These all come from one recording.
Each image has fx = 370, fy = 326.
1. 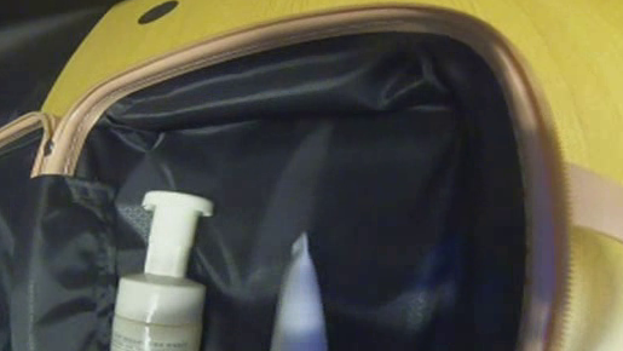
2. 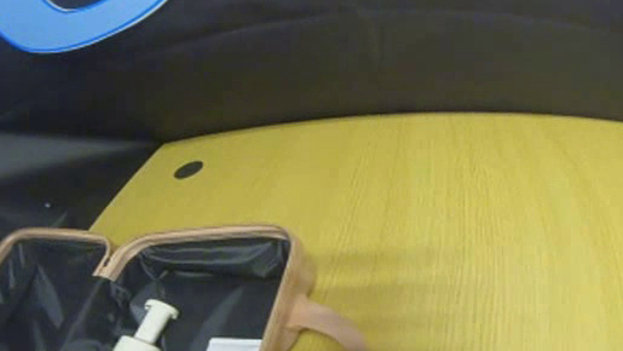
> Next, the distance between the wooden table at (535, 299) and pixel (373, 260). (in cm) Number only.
16.6
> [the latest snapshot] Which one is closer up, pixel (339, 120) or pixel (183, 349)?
pixel (183, 349)
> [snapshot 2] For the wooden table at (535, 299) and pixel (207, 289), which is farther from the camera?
pixel (207, 289)
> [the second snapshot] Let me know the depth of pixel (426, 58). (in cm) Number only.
45.1
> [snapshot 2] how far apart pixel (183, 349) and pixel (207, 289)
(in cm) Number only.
7.7
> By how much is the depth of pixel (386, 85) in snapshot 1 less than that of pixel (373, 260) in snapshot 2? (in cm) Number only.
16.5
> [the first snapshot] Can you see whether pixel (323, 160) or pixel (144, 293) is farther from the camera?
pixel (323, 160)
